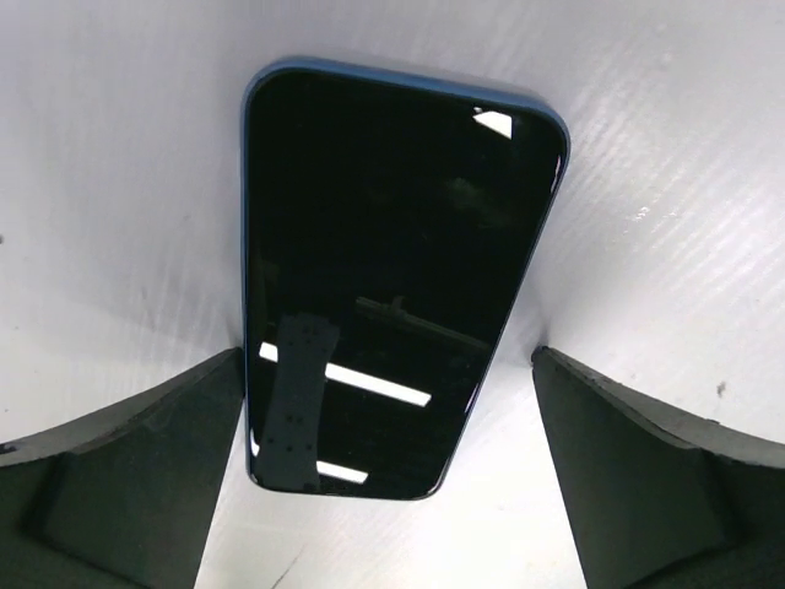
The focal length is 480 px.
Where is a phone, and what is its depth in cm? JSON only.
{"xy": [399, 190], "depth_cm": 11.0}
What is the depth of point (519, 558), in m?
0.234
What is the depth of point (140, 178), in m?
0.115
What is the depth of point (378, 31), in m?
0.096
